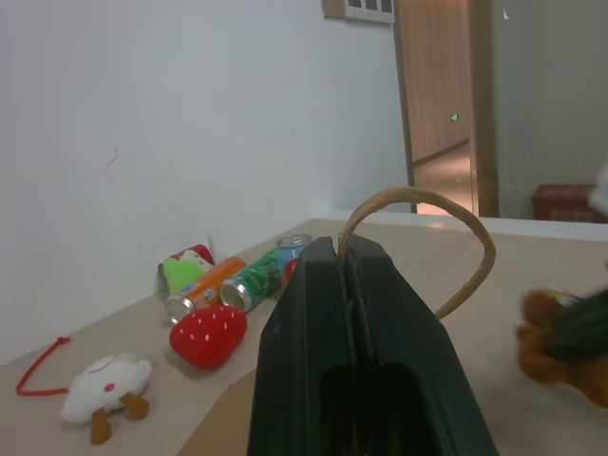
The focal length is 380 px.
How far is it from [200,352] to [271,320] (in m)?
0.385

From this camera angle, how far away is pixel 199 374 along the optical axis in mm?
428

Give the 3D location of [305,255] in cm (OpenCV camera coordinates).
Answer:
(0.0, 0.6, 8.2)

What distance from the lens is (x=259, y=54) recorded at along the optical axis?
82.0 centimetres

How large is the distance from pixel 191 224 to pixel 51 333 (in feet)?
0.945

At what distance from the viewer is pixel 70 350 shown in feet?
1.768

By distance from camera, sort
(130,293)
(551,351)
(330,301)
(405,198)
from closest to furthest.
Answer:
(330,301) < (405,198) < (551,351) < (130,293)

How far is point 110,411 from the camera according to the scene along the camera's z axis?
1.285ft

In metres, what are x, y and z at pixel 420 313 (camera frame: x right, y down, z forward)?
(0.021, 0.015, 0.066)

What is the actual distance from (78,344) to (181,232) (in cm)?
25.5

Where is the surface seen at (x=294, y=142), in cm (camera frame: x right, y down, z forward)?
(-2.3, -20.4, 90.5)

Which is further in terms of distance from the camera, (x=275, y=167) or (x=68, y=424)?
(x=275, y=167)

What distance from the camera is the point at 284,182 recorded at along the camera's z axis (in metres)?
0.892

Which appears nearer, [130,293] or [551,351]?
[551,351]

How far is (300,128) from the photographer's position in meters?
0.917

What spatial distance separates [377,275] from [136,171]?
2.169 ft

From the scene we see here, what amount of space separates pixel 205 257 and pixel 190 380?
27.9 cm

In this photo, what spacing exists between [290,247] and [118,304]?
0.330m

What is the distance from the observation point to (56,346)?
553 mm

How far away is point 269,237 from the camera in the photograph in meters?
0.871

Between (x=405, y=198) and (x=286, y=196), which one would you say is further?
(x=286, y=196)

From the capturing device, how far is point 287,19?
0.864 meters

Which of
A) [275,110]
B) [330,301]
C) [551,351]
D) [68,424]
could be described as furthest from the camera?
[275,110]
